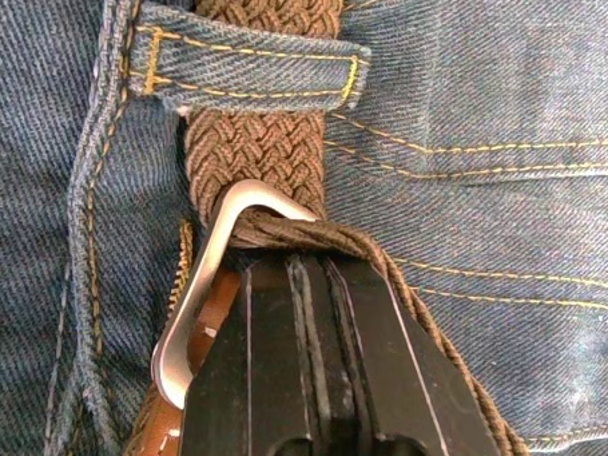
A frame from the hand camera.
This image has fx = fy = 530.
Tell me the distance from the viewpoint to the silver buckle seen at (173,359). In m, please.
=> 0.079 m
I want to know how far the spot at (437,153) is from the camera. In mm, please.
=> 116 mm
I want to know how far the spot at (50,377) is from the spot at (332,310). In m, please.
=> 0.050 m
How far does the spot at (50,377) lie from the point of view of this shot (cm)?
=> 8.5 cm
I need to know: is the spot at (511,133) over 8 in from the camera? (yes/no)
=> No
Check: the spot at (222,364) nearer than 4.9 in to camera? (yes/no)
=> Yes
